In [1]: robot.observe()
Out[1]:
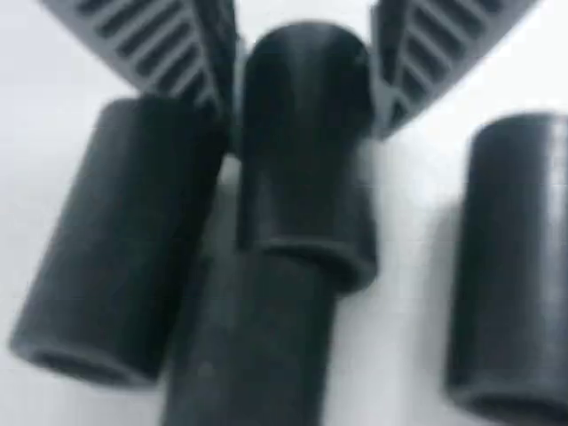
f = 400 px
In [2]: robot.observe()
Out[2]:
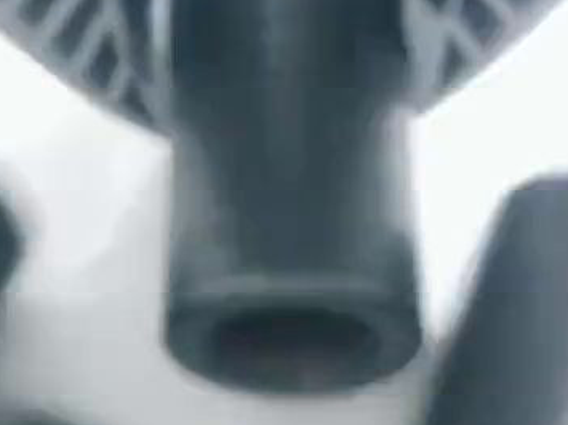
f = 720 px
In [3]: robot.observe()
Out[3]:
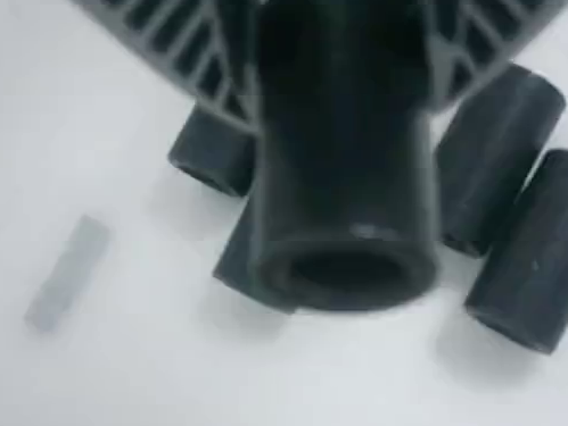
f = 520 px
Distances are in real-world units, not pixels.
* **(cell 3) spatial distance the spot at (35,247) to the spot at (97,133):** 5.6 cm
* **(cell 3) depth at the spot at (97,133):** 21.1 cm
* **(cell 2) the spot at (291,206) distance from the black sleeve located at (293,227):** 0.3 cm
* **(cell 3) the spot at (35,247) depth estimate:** 22.1 cm
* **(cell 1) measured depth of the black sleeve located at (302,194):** 8.2 cm
